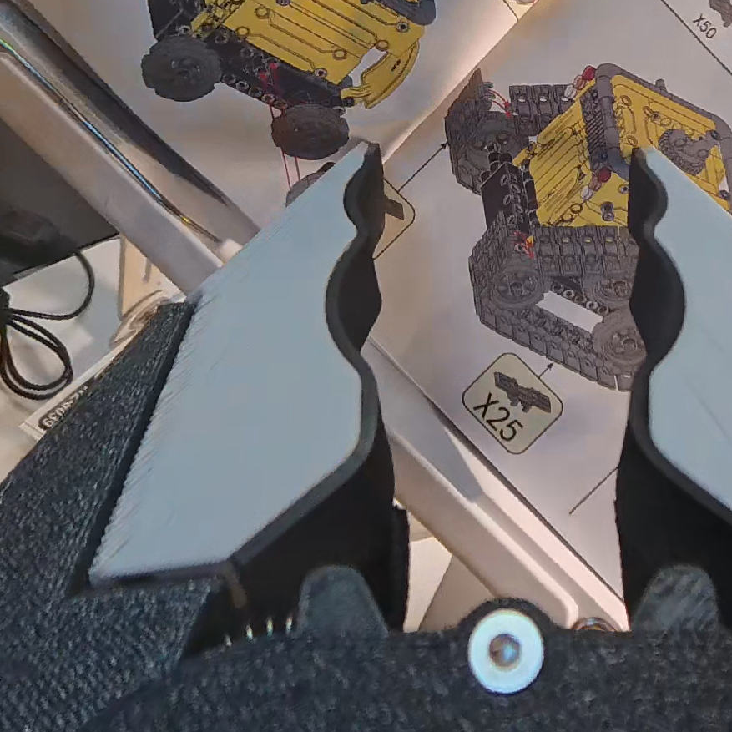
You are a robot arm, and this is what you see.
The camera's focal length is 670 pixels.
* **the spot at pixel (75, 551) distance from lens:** 7.4 cm
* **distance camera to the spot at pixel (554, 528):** 16.0 cm
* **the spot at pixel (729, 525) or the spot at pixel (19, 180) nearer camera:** the spot at pixel (729, 525)
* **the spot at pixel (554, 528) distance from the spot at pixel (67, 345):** 23.1 cm
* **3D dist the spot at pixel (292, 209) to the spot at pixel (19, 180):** 28.9 cm
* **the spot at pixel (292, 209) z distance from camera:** 11.3 cm
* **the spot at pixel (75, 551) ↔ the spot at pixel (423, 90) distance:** 10.6 cm
